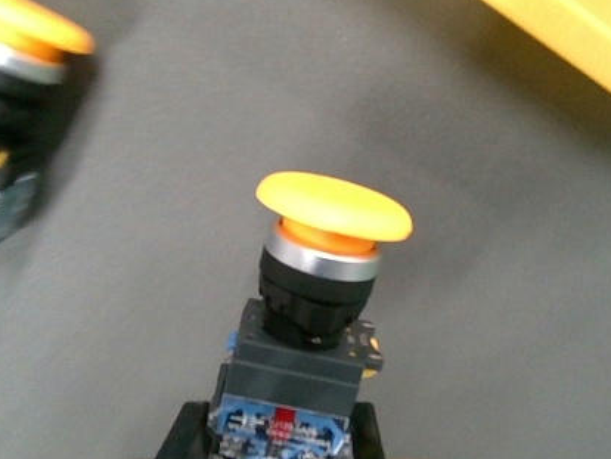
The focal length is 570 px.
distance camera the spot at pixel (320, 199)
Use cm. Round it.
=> It's 12 centimetres away.
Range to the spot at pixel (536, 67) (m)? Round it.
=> Depth: 0.21 metres.
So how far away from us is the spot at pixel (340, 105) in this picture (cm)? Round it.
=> Somewhere near 20 centimetres.
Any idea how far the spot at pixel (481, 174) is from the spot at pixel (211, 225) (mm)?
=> I'd say 102 millimetres.
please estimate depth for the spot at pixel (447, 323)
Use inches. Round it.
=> I'd say 9 inches.
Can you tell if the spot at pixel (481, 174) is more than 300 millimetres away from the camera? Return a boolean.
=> false
